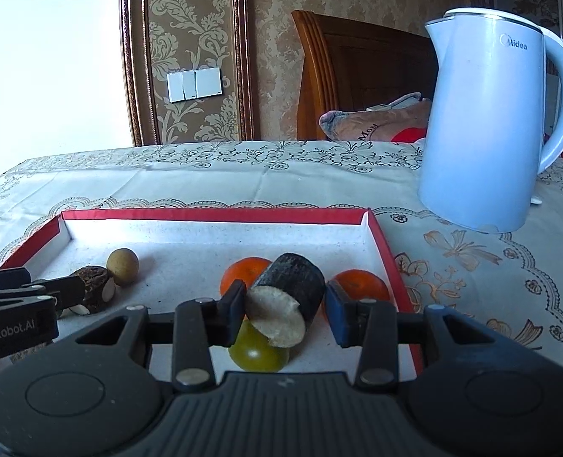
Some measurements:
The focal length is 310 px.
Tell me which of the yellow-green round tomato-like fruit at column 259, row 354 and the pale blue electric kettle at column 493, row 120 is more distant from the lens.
the pale blue electric kettle

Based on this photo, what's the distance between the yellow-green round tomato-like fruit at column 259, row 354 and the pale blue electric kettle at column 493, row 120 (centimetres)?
roughly 29.1 centimetres

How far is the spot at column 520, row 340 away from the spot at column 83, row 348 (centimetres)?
roughly 23.8 centimetres

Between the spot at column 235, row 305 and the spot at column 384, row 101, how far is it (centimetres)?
roughly 142.3 centimetres

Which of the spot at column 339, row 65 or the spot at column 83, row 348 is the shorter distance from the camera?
the spot at column 83, row 348

